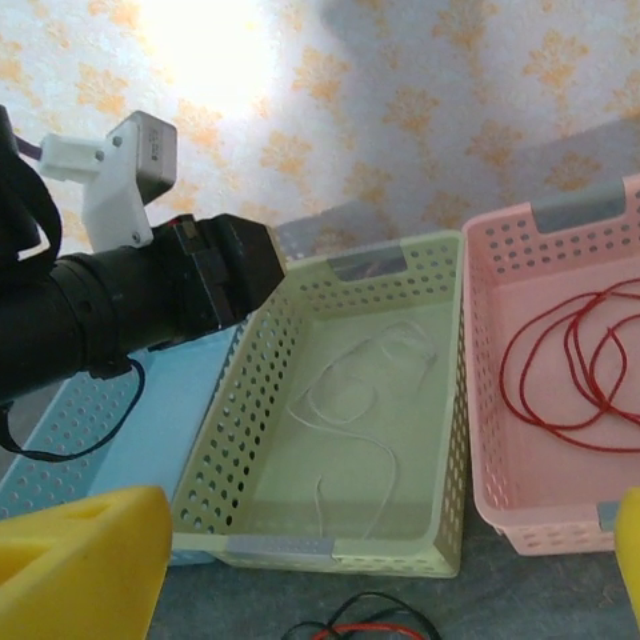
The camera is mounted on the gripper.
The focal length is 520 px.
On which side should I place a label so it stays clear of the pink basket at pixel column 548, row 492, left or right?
left
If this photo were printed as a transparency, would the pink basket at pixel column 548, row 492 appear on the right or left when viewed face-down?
left
